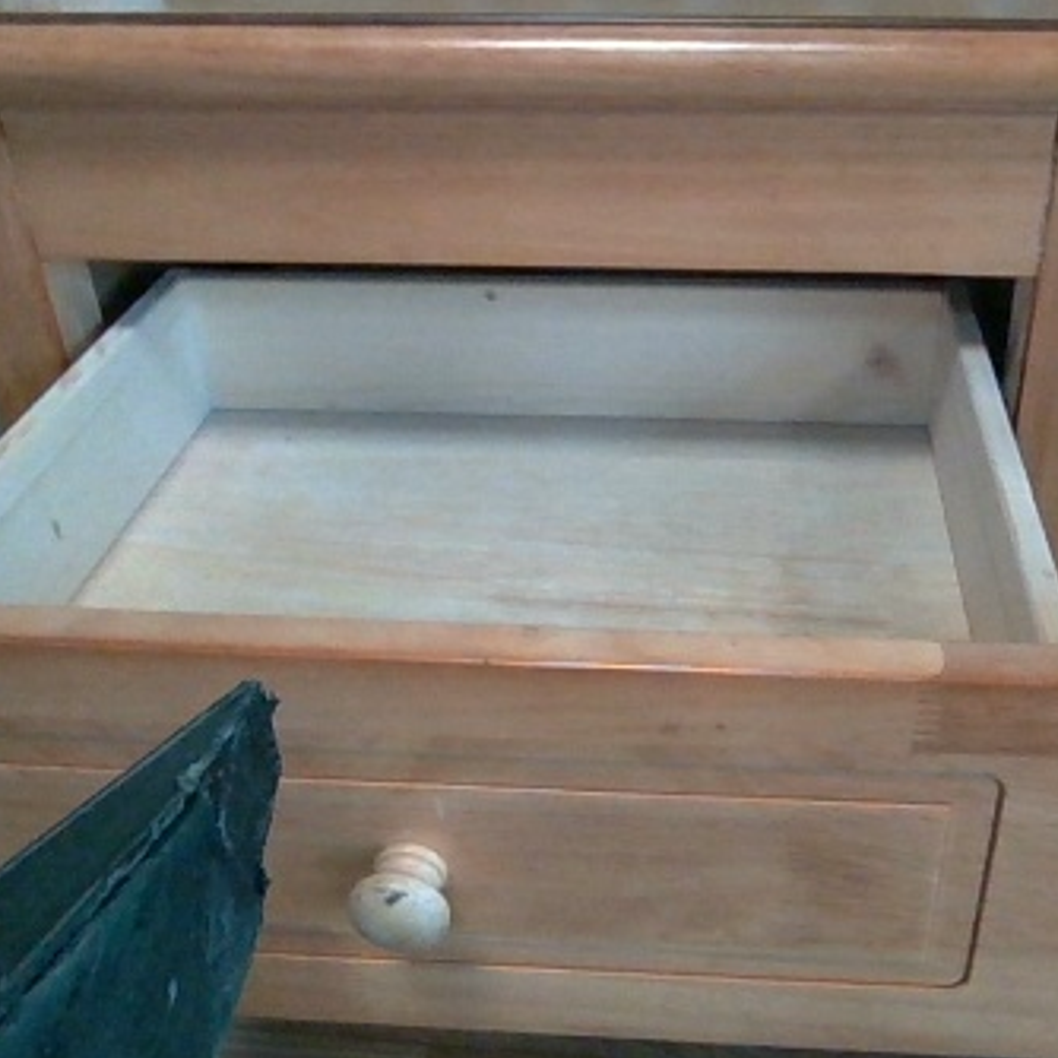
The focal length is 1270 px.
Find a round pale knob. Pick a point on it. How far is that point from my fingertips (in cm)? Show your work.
Where the fingertips would meet: at (766, 713), depth ≈ 10.0 cm
Round pale knob: at (400, 907), depth ≈ 30.5 cm
Ahead = object depth - fingertip depth = 30.5 - 10.0 = 20.5 cm
Right of the fingertips ≈ -7.3 cm
Down from the fingertips ≈ 9.3 cm
Straight-line distance = √(ahead² + right² + down²) = √(20.5² + (-7.3)² + 9.3²) = 23.7 cm
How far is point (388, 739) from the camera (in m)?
0.302
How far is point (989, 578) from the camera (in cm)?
41.2
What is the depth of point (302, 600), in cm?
47.3
